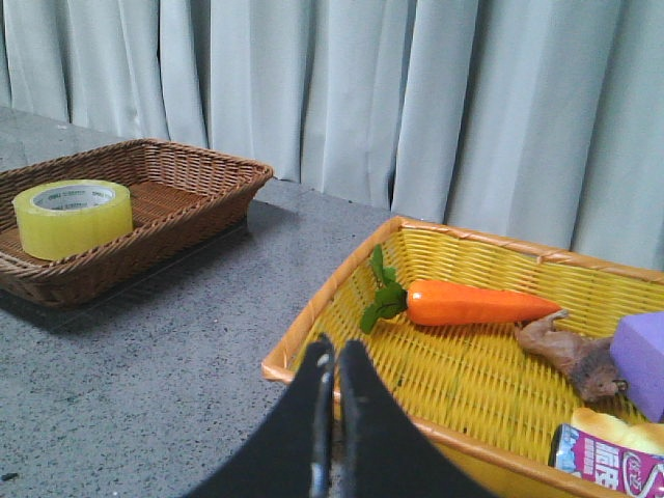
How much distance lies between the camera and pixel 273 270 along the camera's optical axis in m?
0.561

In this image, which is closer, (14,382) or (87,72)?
(14,382)

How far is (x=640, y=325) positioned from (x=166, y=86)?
76.1 cm

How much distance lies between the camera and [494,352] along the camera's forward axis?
0.445 m

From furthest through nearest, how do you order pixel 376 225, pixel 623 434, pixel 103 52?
pixel 103 52
pixel 376 225
pixel 623 434

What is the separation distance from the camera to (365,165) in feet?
2.356

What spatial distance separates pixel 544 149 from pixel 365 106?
23.2 centimetres

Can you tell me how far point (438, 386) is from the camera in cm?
39.8

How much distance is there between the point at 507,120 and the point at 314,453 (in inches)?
24.49

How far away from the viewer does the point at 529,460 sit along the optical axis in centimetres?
26.4

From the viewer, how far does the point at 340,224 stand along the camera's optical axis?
0.684 meters

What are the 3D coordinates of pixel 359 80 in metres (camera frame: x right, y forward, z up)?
(0.031, 0.672, 0.208)

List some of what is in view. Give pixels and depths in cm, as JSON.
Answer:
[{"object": "yellow basket", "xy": [342, 302], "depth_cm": 41.8}, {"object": "printed packet", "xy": [612, 457], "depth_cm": 29.1}, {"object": "purple block", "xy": [641, 358], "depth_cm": 38.1}]

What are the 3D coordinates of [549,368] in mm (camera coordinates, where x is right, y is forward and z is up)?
(179, 429, -109)

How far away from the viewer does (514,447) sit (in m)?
0.350

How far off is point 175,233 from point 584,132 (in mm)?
475

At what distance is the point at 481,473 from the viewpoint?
0.281 m

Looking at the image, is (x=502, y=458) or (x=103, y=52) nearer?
(x=502, y=458)
